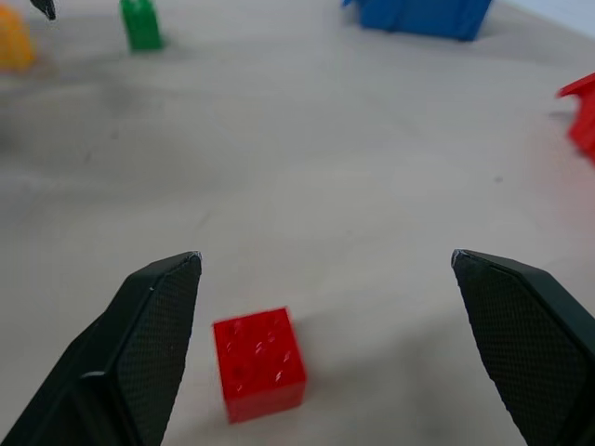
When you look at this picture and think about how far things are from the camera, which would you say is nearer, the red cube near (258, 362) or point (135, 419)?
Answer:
point (135, 419)
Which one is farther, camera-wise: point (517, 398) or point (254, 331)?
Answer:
point (254, 331)
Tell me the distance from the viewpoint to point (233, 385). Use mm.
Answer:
122 mm
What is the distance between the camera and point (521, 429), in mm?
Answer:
72 mm
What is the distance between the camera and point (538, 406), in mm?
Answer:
67 mm
